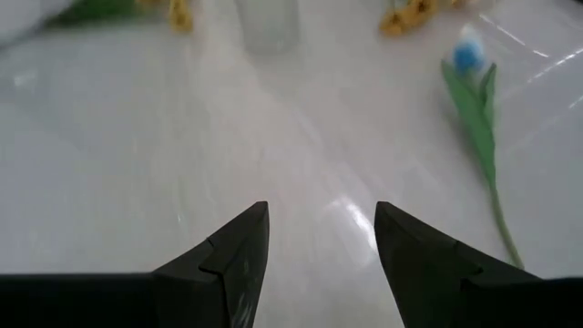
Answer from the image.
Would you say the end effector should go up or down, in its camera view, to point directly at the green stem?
Down.
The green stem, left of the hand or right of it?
Right.
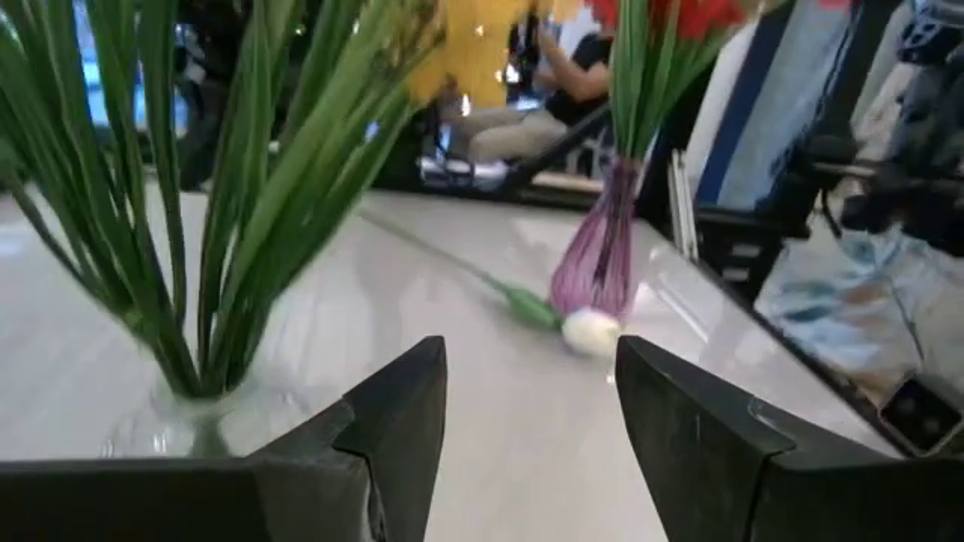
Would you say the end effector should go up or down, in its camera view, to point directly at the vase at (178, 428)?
Down.
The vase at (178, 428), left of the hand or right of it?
Left.
